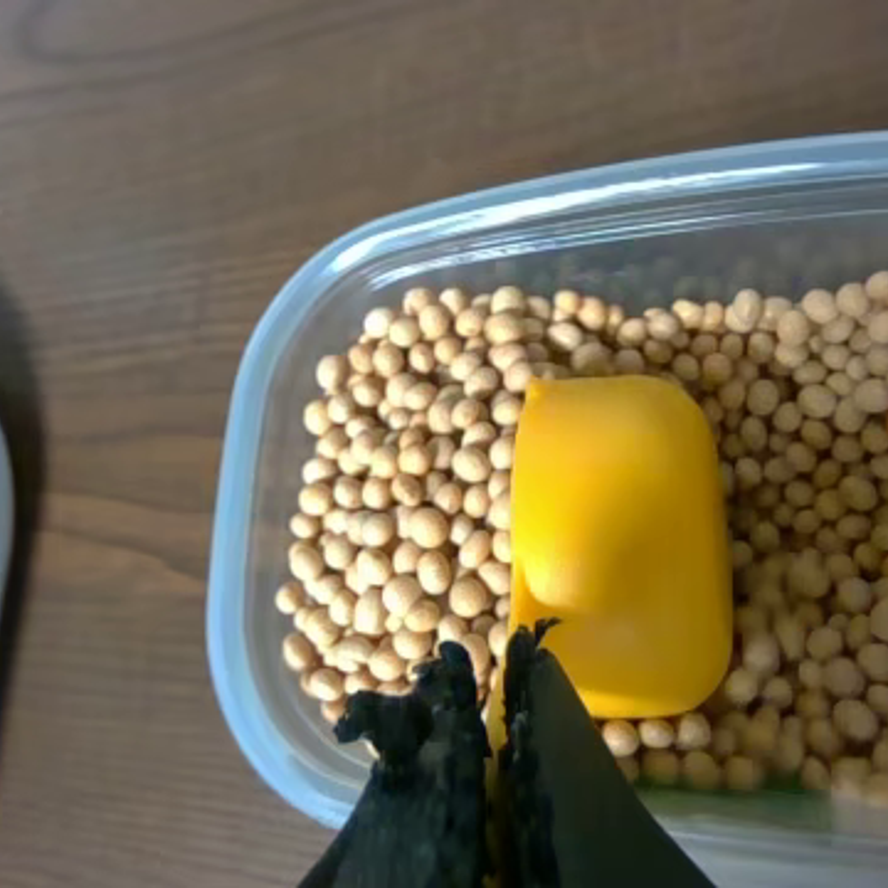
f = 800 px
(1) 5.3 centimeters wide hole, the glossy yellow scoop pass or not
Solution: Yes.
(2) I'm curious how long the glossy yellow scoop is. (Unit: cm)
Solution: Approximately 5.6 centimeters.
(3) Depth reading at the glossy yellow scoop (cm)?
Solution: Approximately 12.7 centimeters.
